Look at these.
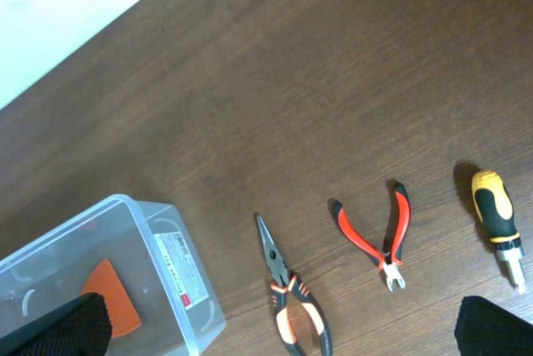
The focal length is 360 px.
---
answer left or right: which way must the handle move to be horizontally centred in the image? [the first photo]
left
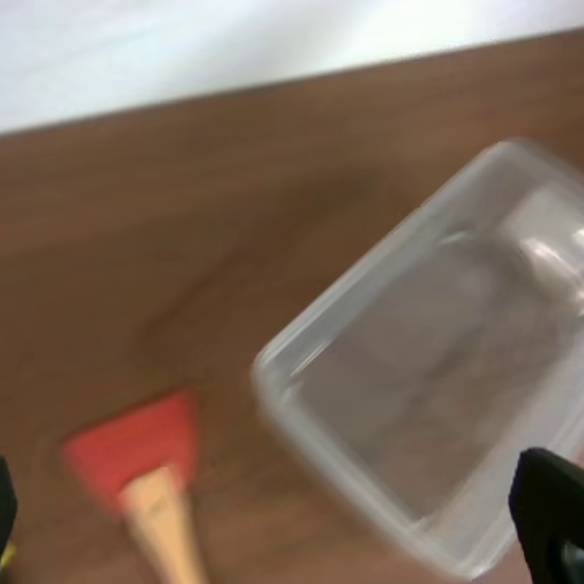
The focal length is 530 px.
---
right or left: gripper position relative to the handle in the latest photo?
right
